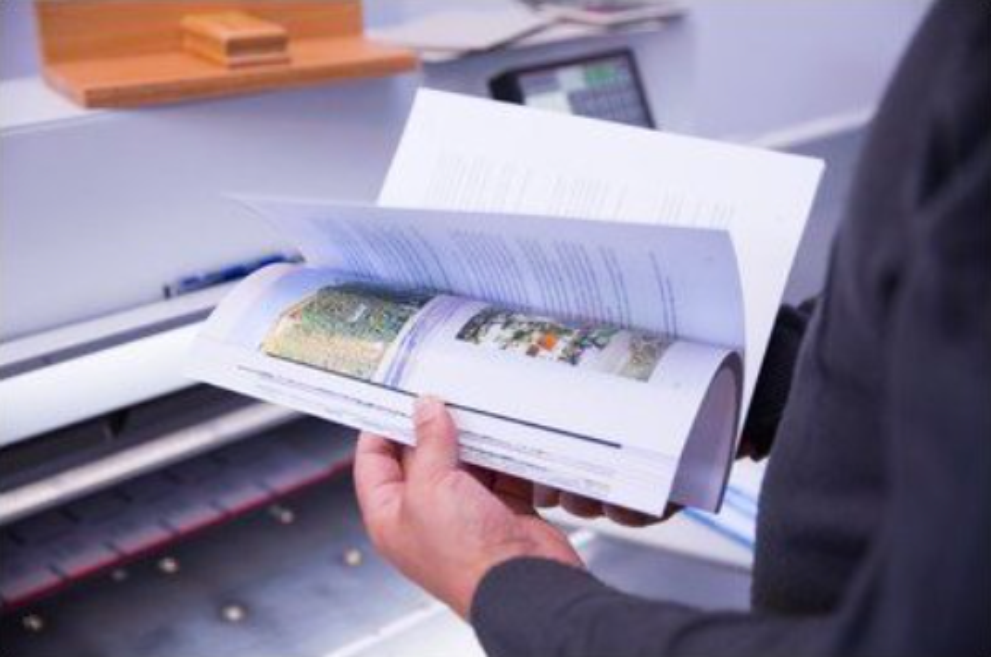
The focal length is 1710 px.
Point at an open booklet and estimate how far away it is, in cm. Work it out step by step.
Pixel: (528, 298)
Endpoints: (212, 315), (778, 293)
Span in pixels = √((778 − 212)² + (315 − 293)²) = 566 px
Actual span ≈ 37.0 cm
Depth = focal length × actual span / span in pixels = 1710 × 37.0 / 566 = 111.8 cm
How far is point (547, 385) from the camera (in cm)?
107.9
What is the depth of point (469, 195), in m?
1.199
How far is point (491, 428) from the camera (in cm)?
107.9
